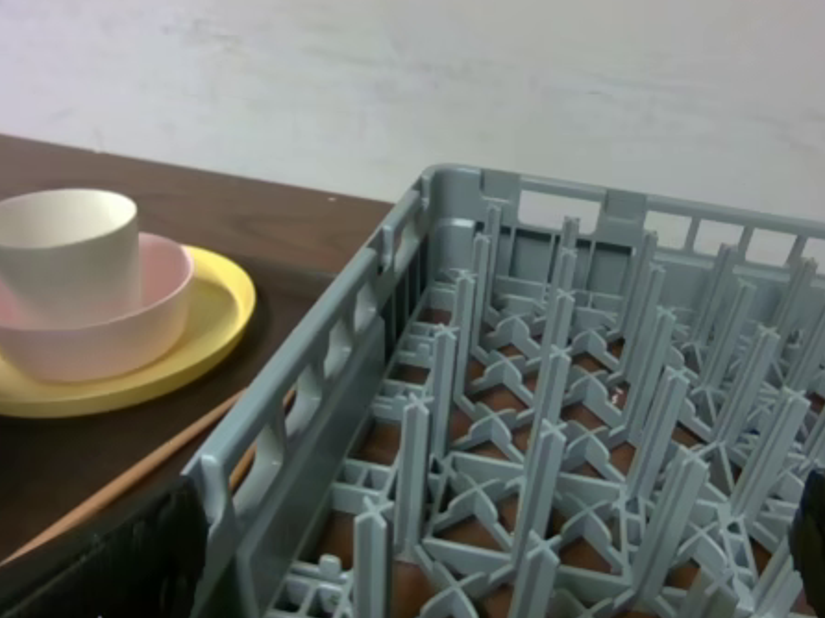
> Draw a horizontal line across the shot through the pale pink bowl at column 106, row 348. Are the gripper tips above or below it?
below
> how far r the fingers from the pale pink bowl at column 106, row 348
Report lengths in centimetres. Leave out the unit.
31.2
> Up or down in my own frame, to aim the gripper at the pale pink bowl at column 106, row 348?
down
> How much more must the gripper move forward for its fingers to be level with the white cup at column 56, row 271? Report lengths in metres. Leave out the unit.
0.208
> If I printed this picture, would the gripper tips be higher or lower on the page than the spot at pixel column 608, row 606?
higher
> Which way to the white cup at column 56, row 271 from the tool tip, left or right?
left
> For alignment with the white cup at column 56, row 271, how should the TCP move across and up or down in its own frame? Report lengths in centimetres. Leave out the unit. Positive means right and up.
-22.0, -3.7
